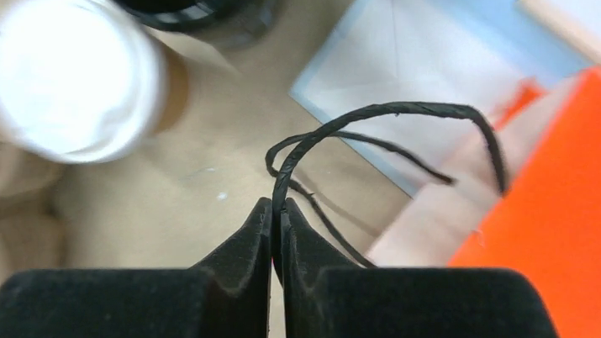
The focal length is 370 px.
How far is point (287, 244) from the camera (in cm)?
9.6
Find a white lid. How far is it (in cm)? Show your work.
Position in the image: (71, 76)
Edges: (3, 13), (135, 140)
Size in pixels = √((135 - 3)² + (140 - 13)²) = 183 px
Actual size ≈ 8.5 cm
Depth = focal length × actual size / size in pixels = 370 × 8.5 / 183 = 17.2 cm
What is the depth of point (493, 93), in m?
0.22
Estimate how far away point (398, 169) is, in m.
0.25
